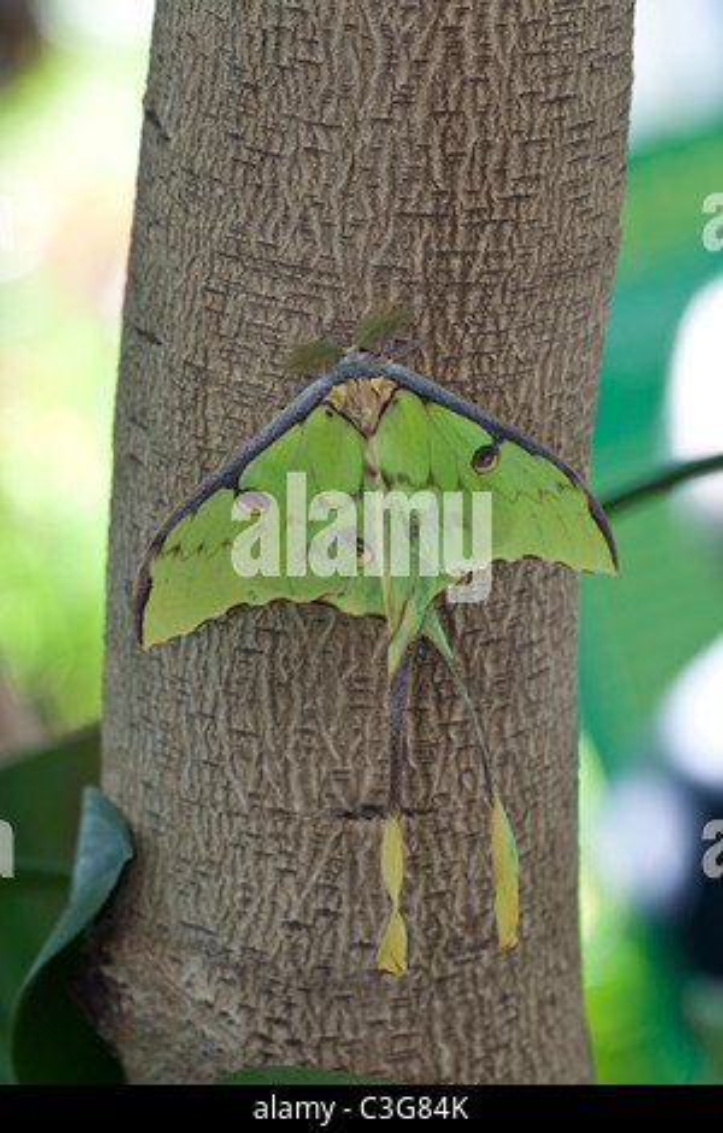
<question>How far apart, point to point, are the green leaf near (51, 970) and the green moth near (372, 541)? A rough figure will do.</question>
<answer>6in</answer>
<question>closest to cam between the point at (507, 254) and the green leaf near (51, 970)?</question>
<answer>The point at (507, 254)</answer>
<question>What's the depth of the green moth near (372, 541) in this frame? A rough figure will do.</question>
<answer>16in</answer>
<question>need distance the point at (507, 254) to the point at (237, 408)
A rough figure will do.</question>
<answer>3in</answer>
<question>Say whether the point at (237, 408) is located less than 9in from the camera that shot this. Write 1 for yes and 0 for no.</question>
<answer>0</answer>
<question>How far do you reckon the point at (186, 157) is from the point at (519, 664)? A rough figure will do.</question>
<answer>5in</answer>
<question>depth of the point at (186, 157)
A rough figure will do.</question>
<answer>16in</answer>
<question>is the point at (519, 664) closer than 7.4in to the camera
Write 1 for yes and 0 for no.</question>
<answer>0</answer>
